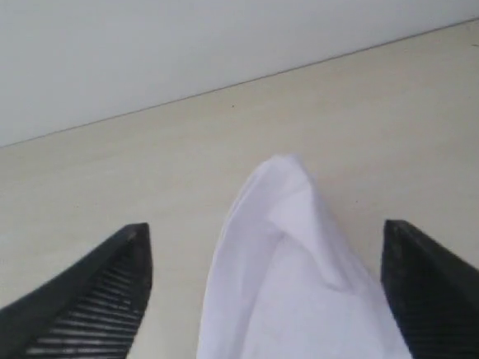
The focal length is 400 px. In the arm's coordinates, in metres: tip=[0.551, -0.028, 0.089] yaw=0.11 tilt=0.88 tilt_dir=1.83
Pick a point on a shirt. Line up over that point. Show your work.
Shirt: at (289, 277)
Going straight down, the gripper lands at: (305, 307)
Error right in the image ≈ -0.008 m
Error up in the image ≈ 0.016 m
Image right, in the arm's axes = (cos(yaw), sin(yaw)) = (cos(0.11), sin(0.11)) = (0.994, 0.110)
Image up, in the arm's axes = (-sin(yaw), cos(yaw)) = (-0.110, 0.994)
Move = error right × image right + error up × image up = -0.008 × (0.994, 0.110) + 0.016 × (-0.110, 0.994) = (-0.010, 0.015) m
Goal = tip + move = (0.551, -0.028) + (-0.010, 0.015) = (0.541, -0.013) m
Length of the move = √((-0.010)² + 0.015²) = 0.018 m
Lined up to begin with (within 0.02 m)? 0.018 < 0.02, so yes
